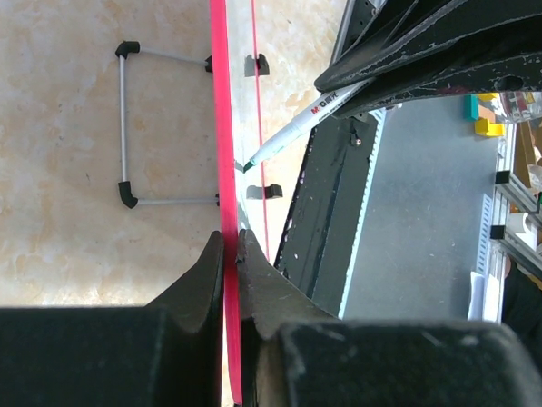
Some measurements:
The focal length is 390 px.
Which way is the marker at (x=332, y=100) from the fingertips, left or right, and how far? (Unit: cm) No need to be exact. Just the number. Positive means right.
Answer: 5
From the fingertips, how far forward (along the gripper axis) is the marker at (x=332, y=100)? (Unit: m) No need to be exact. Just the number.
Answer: 0.08
